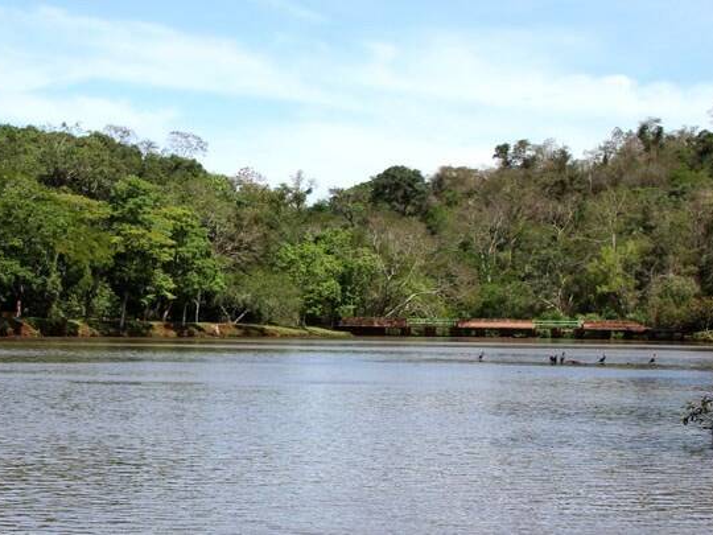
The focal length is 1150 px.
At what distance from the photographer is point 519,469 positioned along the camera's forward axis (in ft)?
64.8

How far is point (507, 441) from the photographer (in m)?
23.7

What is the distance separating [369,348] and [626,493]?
187 feet

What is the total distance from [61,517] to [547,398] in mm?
22087

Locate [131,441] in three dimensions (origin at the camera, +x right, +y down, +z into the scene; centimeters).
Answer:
(-443, 344, 2283)

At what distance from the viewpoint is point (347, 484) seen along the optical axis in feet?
59.2

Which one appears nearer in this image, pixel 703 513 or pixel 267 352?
pixel 703 513

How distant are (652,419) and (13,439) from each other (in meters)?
15.1

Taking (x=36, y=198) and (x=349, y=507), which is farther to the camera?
(x=36, y=198)

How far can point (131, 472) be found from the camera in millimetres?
18945

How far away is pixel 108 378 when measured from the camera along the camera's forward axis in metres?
39.8

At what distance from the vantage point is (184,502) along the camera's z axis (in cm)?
1629

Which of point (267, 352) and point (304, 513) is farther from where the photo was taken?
point (267, 352)

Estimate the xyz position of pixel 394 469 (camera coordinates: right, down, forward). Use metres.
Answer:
(0.65, 3.46, 19.63)

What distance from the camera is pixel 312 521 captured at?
49.4 ft

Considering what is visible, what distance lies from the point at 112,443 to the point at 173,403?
839 cm

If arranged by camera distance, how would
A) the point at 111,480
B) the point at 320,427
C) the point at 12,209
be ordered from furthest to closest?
the point at 12,209
the point at 320,427
the point at 111,480

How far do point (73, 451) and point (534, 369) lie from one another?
1314 inches

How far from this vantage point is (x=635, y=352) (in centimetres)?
7235

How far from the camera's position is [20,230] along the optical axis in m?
75.0

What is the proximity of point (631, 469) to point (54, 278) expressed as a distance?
6281 centimetres

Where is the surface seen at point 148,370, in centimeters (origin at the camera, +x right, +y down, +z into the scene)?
(-810, 402, 4512)

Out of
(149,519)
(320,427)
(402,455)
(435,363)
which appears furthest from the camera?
(435,363)
